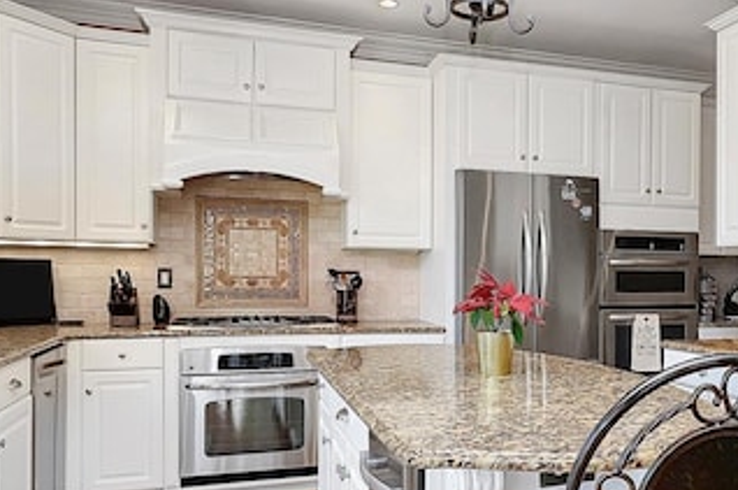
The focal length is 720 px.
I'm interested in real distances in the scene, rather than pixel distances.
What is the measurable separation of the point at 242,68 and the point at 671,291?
2.85 metres

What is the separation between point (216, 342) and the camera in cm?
382

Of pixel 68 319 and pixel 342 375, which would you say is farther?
pixel 68 319

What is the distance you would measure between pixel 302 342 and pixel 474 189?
1.29 m

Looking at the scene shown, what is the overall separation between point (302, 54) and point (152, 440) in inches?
86.7

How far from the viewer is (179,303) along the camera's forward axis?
441 cm

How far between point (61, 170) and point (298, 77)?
130 cm

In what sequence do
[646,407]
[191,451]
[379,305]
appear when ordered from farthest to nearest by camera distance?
[379,305] → [191,451] → [646,407]

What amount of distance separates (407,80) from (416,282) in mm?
1263

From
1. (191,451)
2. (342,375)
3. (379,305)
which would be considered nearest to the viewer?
(342,375)

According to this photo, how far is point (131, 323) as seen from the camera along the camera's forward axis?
417cm

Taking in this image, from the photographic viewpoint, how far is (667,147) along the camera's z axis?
441 cm

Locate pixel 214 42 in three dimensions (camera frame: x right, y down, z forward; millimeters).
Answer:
(-790, -1071, 4108)

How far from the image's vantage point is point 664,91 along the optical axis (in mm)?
4428

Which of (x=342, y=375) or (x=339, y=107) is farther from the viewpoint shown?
(x=339, y=107)

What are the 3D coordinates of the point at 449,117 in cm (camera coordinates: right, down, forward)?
(48, -74, 421)

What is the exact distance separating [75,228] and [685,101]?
3668mm

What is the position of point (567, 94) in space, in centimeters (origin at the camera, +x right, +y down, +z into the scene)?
(122, -92, 430)

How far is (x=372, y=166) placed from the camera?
4339 mm

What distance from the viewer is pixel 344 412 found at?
81.3 inches

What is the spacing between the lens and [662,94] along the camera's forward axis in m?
4.43

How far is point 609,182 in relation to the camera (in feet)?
14.1
